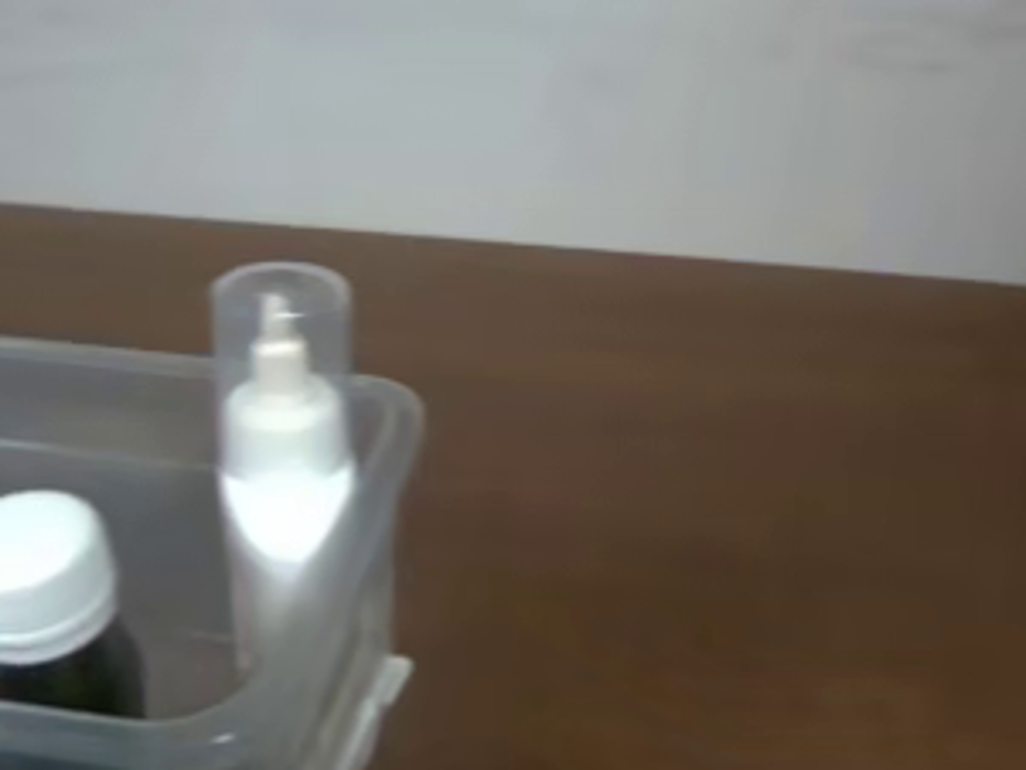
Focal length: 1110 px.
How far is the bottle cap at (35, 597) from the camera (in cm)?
22.6
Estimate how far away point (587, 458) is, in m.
0.45
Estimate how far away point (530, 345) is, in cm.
53.6
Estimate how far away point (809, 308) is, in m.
0.58
